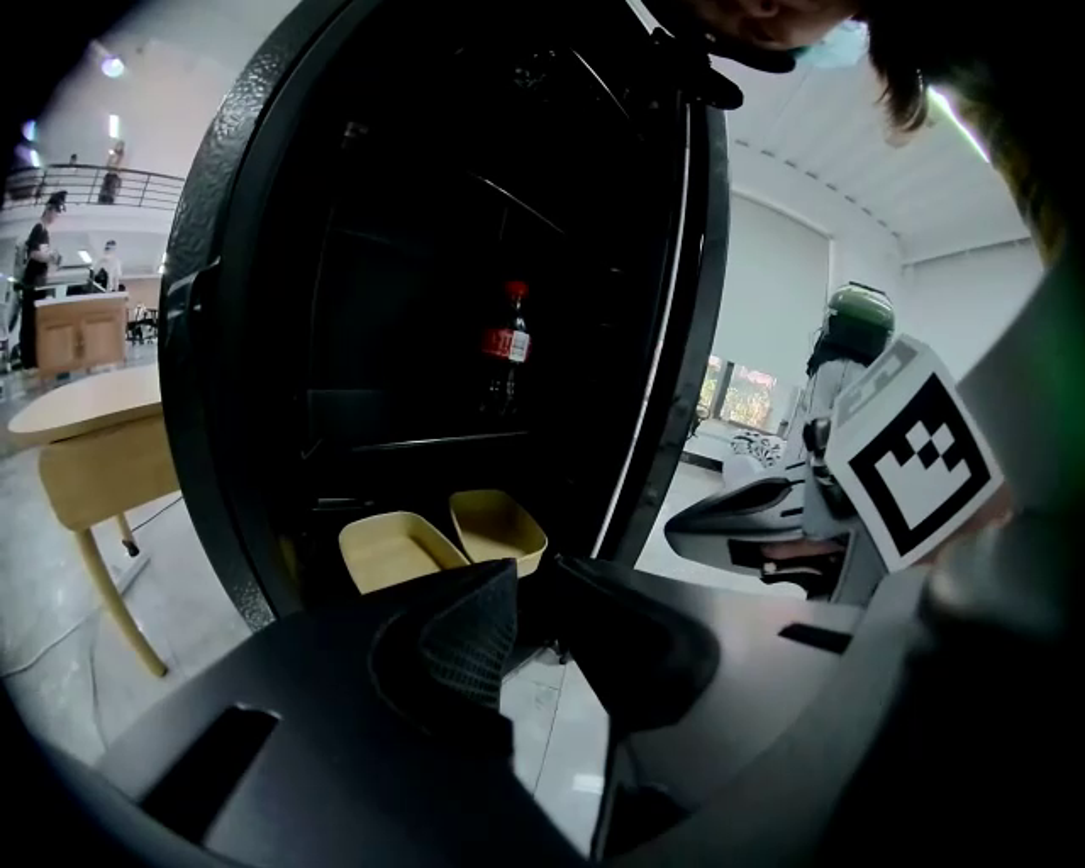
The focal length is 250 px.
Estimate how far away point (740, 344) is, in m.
1.611
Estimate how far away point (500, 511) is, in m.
0.395
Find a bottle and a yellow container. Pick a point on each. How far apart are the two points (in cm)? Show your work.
Bottle: at (506, 341), depth ≈ 24.5 cm
Yellow container: at (495, 529), depth ≈ 36.4 cm
Difference across the image ≈ 23.6 cm
Depth difference = 36.4 - 24.5 = 11.9 cm
Total distance = sqrt(difference across the image^2 + depth difference^2) = sqrt(23.6^2 + 11.9^2) = 26.4 cm
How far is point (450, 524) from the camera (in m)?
0.319
